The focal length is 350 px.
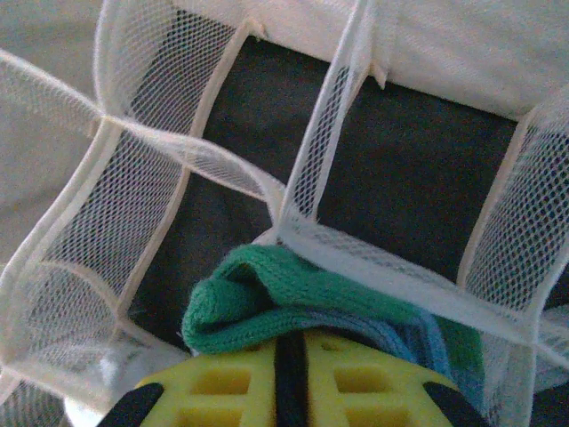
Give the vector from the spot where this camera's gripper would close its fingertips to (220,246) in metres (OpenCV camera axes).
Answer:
(-0.033, -0.020, 0.075)

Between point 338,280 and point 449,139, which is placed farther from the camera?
point 449,139

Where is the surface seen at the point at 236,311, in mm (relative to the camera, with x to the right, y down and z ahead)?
(-11, 22, 79)

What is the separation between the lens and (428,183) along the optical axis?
0.504 feet

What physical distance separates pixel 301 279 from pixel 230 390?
0.090 feet

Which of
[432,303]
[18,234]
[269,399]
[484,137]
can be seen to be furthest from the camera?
[18,234]

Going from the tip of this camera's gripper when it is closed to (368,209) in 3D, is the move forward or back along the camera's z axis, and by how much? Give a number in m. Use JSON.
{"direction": "forward", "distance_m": 0.065}

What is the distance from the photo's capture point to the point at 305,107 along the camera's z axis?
6.62 inches

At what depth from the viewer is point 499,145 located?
0.149 metres

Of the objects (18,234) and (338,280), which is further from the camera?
(18,234)

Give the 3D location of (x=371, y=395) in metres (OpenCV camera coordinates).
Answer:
(0.015, 0.031, 0.059)

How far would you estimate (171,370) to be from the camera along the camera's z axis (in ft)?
0.223

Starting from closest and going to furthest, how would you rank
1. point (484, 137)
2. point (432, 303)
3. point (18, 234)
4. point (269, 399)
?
1. point (269, 399)
2. point (432, 303)
3. point (484, 137)
4. point (18, 234)

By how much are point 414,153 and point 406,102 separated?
24 mm

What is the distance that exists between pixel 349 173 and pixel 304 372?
103 millimetres

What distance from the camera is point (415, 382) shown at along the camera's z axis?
63 mm

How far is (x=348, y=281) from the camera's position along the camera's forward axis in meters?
0.080

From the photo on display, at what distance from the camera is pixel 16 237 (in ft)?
0.629

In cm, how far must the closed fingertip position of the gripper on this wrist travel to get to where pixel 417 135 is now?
11.2

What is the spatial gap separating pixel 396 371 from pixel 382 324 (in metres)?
0.012

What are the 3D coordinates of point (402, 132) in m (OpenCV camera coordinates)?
(0.053, -0.039, 0.158)

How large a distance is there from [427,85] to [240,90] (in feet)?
0.289

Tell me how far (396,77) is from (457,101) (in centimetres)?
2.9

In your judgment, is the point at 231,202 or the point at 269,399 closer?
the point at 269,399

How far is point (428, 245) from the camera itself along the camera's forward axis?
0.494 feet

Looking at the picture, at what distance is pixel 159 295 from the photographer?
169mm

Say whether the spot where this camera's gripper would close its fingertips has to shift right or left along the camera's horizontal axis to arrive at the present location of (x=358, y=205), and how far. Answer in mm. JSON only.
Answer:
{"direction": "right", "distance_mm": 32}
